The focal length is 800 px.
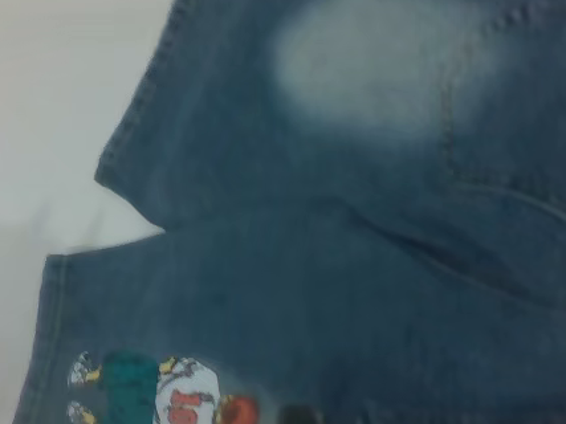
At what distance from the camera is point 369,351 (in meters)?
0.407

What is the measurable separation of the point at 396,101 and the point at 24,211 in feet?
1.056

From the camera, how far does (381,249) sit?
1.382 ft

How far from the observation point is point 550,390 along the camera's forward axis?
35.4cm

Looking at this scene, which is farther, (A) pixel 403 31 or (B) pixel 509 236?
(A) pixel 403 31

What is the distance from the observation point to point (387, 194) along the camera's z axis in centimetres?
43.6

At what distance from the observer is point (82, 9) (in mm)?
674

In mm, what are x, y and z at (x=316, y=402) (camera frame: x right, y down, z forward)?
(17, 97, 411)

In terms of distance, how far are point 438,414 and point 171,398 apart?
159 mm

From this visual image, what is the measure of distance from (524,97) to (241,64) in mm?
187

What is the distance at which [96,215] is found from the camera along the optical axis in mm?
584

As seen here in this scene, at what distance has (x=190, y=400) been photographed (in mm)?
454

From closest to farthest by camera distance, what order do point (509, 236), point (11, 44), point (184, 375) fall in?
point (509, 236)
point (184, 375)
point (11, 44)

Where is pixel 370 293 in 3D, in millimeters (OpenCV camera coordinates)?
(45, 42, 416)

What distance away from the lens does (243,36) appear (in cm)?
53.8

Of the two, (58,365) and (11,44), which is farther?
(11,44)

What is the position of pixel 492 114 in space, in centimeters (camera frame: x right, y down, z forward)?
(10.8, -5.0, 42.8)

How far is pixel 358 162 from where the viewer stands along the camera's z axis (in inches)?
17.93

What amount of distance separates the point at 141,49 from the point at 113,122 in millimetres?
61

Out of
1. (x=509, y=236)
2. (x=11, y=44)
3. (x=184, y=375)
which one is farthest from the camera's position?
(x=11, y=44)

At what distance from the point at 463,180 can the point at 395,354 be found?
0.311ft

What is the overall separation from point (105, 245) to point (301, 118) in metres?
0.176

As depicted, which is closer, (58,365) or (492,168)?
(492,168)
